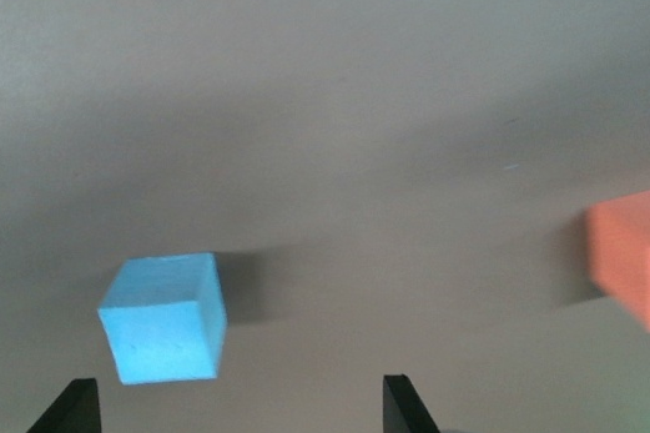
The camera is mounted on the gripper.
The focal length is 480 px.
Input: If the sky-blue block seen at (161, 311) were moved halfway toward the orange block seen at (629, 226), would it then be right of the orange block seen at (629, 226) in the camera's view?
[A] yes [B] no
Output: B
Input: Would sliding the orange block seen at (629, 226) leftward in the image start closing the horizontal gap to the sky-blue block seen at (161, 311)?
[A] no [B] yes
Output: B
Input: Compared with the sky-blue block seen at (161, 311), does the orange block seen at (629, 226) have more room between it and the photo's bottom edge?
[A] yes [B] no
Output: A
